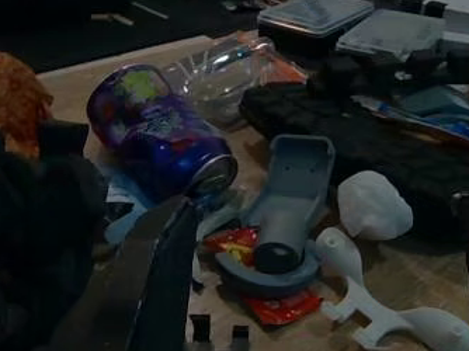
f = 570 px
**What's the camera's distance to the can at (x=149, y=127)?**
39.8 cm

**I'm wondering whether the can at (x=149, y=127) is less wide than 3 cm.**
no

